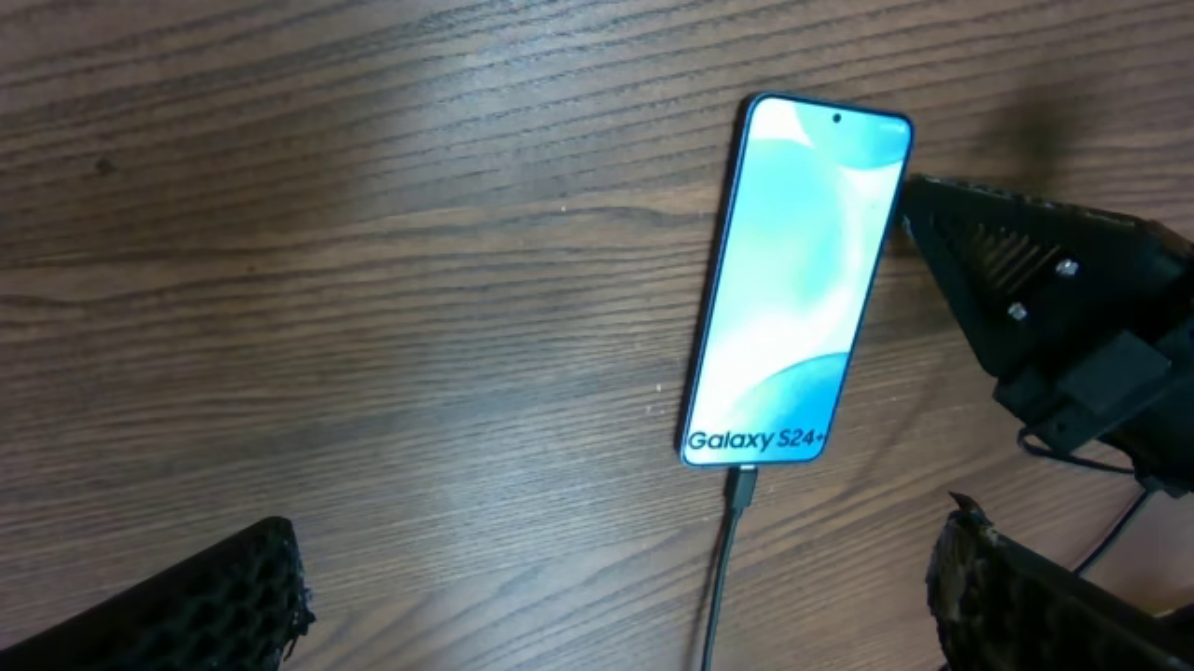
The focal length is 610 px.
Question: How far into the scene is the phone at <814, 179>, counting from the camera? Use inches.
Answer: The phone at <814, 179> sits about 9.3 in away.

